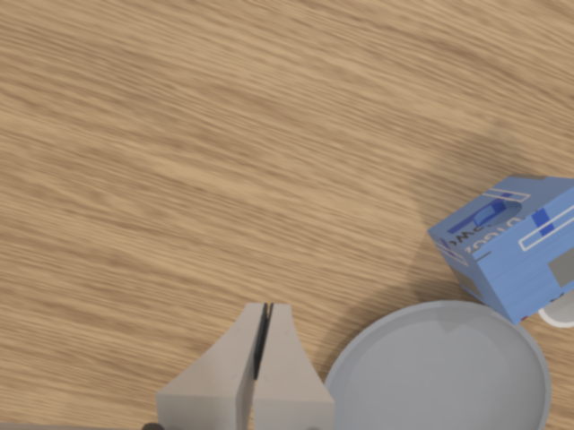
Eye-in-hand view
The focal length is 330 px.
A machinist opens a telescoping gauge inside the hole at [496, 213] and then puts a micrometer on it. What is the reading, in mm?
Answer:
Around 28 mm
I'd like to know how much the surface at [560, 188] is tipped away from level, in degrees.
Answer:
Around 89°
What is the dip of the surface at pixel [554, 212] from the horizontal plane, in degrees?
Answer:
Around 0°
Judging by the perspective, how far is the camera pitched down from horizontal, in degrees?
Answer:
Around 79°
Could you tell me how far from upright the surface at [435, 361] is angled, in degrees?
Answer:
Around 90°
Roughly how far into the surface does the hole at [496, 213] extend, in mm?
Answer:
Around 6 mm
